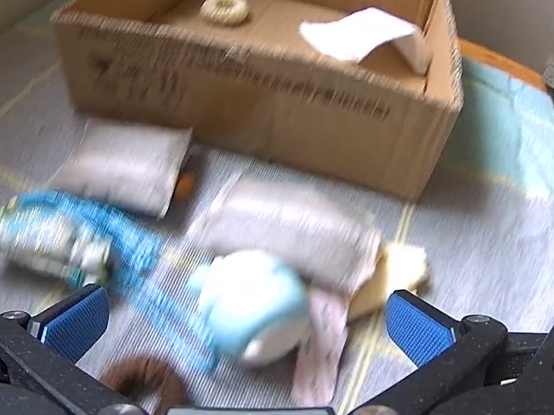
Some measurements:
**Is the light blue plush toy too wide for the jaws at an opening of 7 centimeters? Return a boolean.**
false

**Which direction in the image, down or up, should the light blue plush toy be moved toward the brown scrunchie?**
down

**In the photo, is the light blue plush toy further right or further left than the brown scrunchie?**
right

